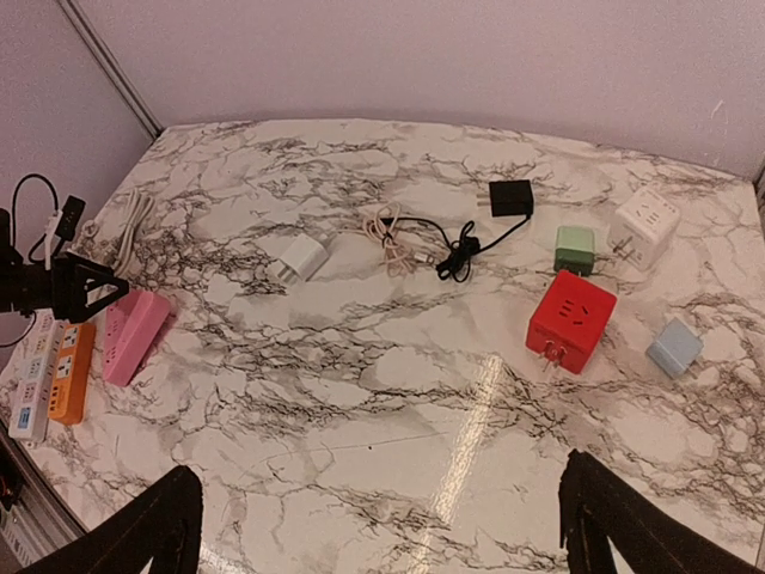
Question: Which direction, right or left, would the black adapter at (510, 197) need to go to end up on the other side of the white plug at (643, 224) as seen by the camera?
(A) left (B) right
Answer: (B) right

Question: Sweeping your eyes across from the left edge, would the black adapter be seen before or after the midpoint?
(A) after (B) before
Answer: (A) after

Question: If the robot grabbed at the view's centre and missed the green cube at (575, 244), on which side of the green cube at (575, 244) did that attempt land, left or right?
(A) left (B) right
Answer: (A) left

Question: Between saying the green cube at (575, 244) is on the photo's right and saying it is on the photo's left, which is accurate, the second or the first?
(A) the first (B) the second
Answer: (A) the first

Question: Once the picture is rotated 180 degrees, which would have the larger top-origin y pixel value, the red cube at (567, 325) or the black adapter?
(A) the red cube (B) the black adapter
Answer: (B) the black adapter

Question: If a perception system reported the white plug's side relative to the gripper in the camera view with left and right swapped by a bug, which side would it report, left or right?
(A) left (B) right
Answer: (A) left

